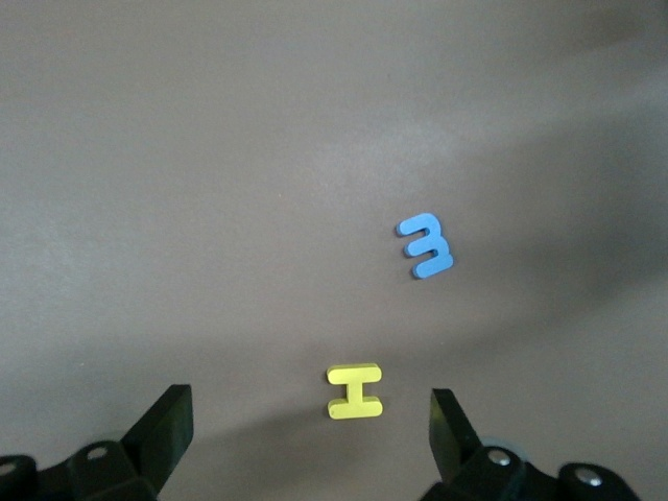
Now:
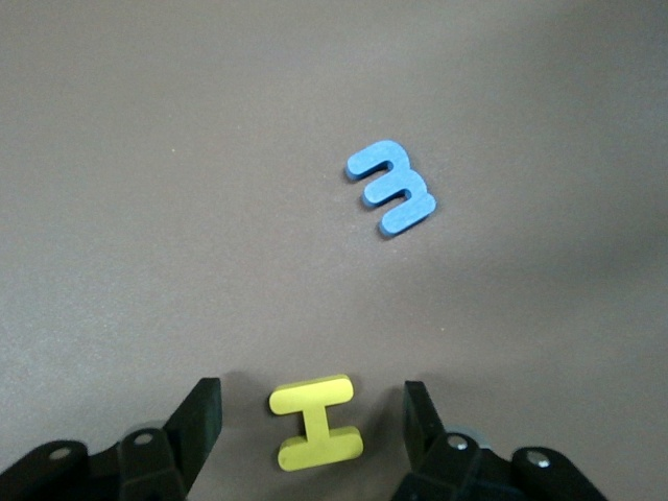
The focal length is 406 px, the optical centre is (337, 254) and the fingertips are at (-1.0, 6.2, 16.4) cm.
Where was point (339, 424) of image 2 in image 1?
[369, 393]
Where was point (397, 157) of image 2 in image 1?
[433, 226]
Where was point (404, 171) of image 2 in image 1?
[436, 237]
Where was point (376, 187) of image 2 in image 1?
[415, 245]
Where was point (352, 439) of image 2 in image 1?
[376, 405]
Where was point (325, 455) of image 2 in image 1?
[359, 412]
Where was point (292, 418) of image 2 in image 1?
[340, 386]
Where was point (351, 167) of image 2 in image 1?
[401, 229]
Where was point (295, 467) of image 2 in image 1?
[340, 417]
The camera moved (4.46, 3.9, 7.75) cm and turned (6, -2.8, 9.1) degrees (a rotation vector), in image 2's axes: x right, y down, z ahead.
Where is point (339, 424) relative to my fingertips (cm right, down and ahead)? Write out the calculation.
In image 1: (369, 393)
Lens distortion: small
Without the rotation = (369, 393) rotated by (-6, 2.8, -9.1) degrees = (417, 434)
Disparity in x = 417 - 339 = 78 px
Pixels from centre = 417 - 337 = 80 px
Depth = (focal length * move right - pixels from centre * move ahead) / disparity = (406 * 4.46 - 80 * 7.75) / 78 = (1810.76 - 620) / 78 = 1190.76 / 78 = 15.3 cm
Right of the camera = (x - centre x) * depth / focal length = (339 - 337) * 15.3 / 406 = 0.1 cm
Down from the camera = (y - centre y) * depth / focal length = (424 - 254) * 15.3 / 406 = 6.4 cm
Offset = (right, down, depth) - fingertips = (0.1, 6.4, 15.3) - (-1.0, 6.2, 16.4) = (1.1, 0.2, -1.1) cm
If I closed now, would that point be between the fingertips? yes
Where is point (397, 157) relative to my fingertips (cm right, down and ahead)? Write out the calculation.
In image 1: (433, 226)
Lens distortion: small
Without the rotation = (433, 226) rotated by (-6, 2.8, -9.1) degrees = (451, 252)
Disparity in y = 252 - 157 = 95 px
Pixels from centre = 252 - 254 = -2 px
Depth = (focal length * move down - pixels from centre * move ahead) / disparity = (406 * 3.9 - (-2) * 7.75) / 95 = (1583.4 - (-15.5)) / 95 = 1598.9 / 95 = 16.8 cm
Right of the camera = (x - centre x) * depth / focal length = (397 - 337) * 16.8 / 406 = 2.5 cm
Down from the camera = (y - centre y) * depth / focal length = (157 - 254) * 16.8 / 406 = -4.0 cm
Offset = (right, down, depth) - fingertips = (2.5, -4.0, 16.8) - (-1.0, 6.2, 16.4) = (3.5, -10.2, 0.4) cm
If I closed now, would that point be between the fingertips? no
